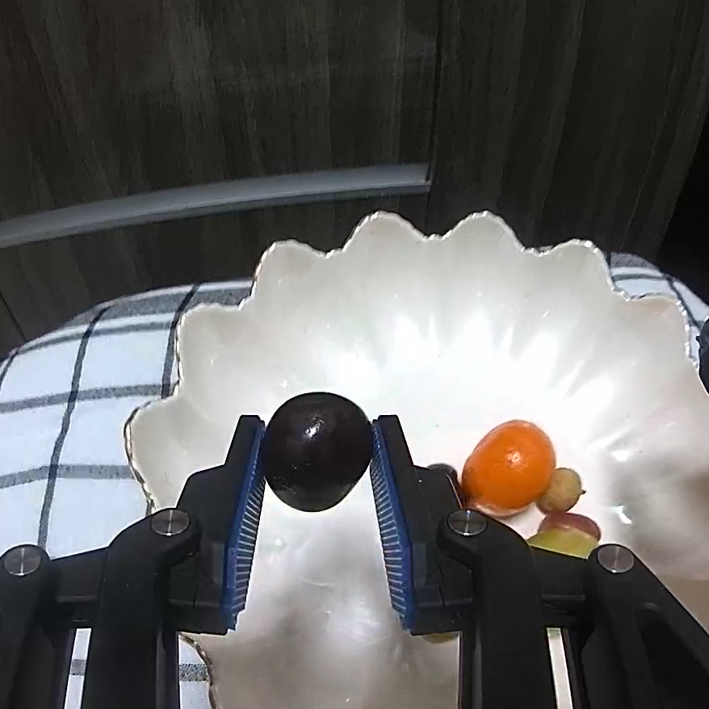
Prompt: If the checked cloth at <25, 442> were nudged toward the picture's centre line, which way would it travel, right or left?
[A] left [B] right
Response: [B] right

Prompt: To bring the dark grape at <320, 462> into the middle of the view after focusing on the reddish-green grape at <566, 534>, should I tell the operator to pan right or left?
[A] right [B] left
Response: [B] left

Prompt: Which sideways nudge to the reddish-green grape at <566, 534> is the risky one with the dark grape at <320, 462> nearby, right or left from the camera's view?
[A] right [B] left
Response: [B] left

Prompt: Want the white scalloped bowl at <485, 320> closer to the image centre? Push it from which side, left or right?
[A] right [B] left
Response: [A] right

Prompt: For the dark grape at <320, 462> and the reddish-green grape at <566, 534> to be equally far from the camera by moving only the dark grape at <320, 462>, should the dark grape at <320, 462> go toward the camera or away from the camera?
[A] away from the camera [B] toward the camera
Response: [A] away from the camera

